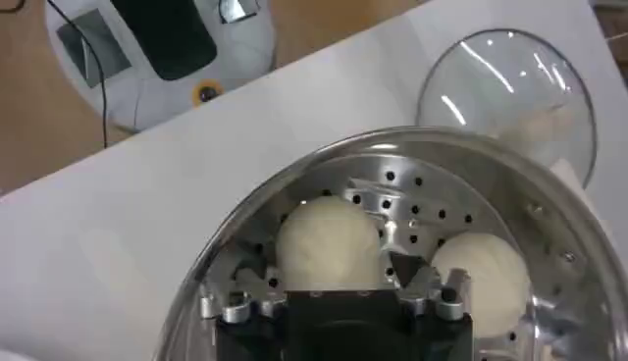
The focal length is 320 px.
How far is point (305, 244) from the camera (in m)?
0.196
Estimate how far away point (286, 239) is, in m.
0.206
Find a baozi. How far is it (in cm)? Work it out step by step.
Pixel: (329, 240)
Edges: (277, 243), (379, 243)
Span in pixels = 379 - 277 = 102 px
True span: about 6.6 cm
Depth = focal length * true span / span in pixels = 320 * 6.6 / 102 = 20.7 cm
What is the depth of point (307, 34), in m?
0.983
